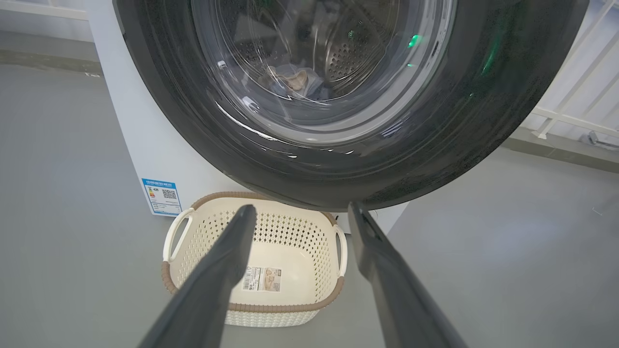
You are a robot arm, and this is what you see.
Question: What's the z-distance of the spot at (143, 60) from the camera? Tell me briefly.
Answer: The range from the camera to the spot at (143, 60) is 295 mm.

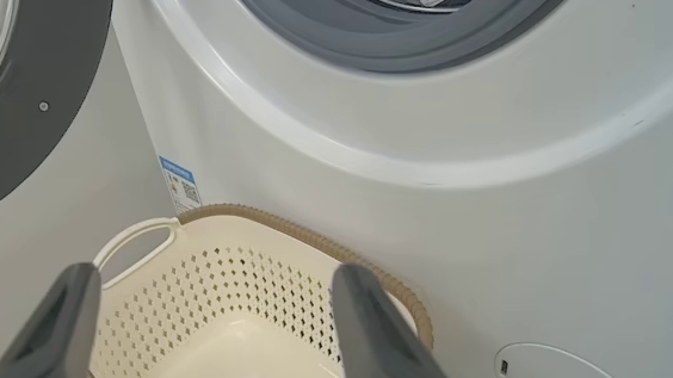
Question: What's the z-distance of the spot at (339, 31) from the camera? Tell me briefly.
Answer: The range from the camera to the spot at (339, 31) is 403 mm.

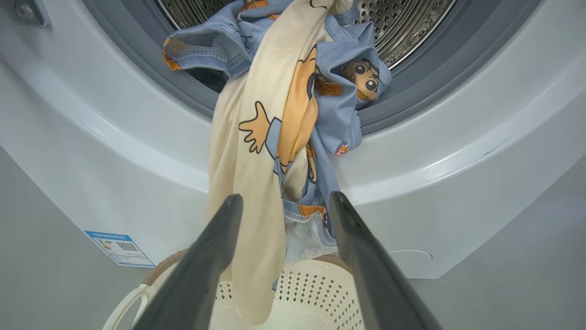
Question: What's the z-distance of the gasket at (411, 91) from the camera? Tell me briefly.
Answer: The range from the camera to the gasket at (411, 91) is 183 mm.

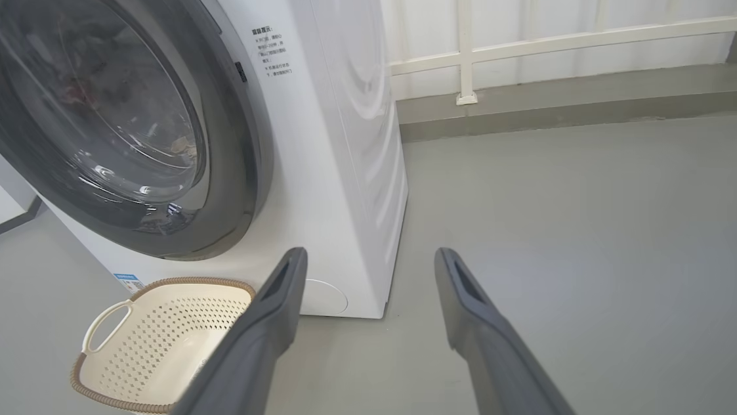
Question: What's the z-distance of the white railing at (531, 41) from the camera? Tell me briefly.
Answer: The range from the camera to the white railing at (531, 41) is 941 mm.

